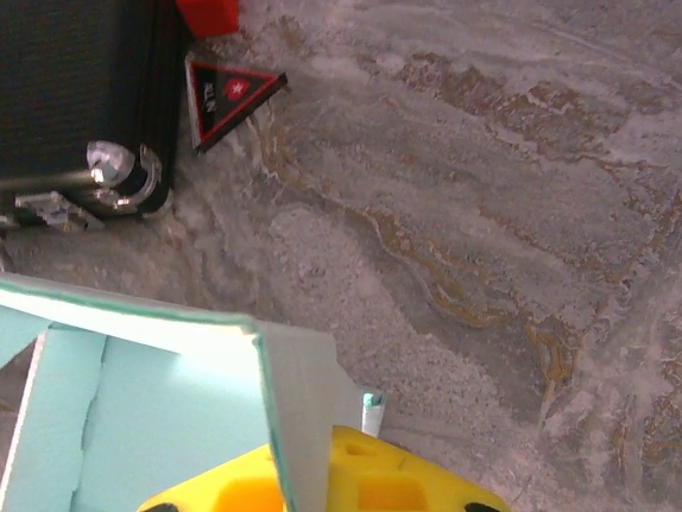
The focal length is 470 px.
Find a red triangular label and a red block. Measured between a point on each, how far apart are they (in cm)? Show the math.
Red triangular label: pixel (225, 94), depth ≈ 27.9 cm
Red block: pixel (209, 13), depth ≈ 28.4 cm
Difference across the image ≈ 5.4 cm
Depth difference = 28.4 − 27.9 = 0.5 cm
Distance = √(difference across the image² + depth difference²) = √(5.4² + 0.5²) = 5.4 cm
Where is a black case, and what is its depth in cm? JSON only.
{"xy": [58, 87], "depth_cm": 22.6}
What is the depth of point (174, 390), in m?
0.217
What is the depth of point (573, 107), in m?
0.245
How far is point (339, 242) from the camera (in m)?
0.248
